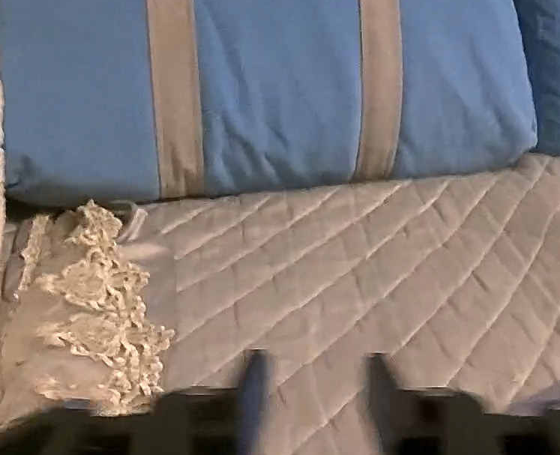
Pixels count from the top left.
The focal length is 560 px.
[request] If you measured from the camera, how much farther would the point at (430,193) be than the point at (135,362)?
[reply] 20.5 cm
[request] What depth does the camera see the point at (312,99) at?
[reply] 53.7 cm
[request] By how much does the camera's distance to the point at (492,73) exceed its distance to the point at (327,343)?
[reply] 17.4 cm
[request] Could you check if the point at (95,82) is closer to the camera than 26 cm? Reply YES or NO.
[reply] NO
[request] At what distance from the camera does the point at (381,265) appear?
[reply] 46.9 cm
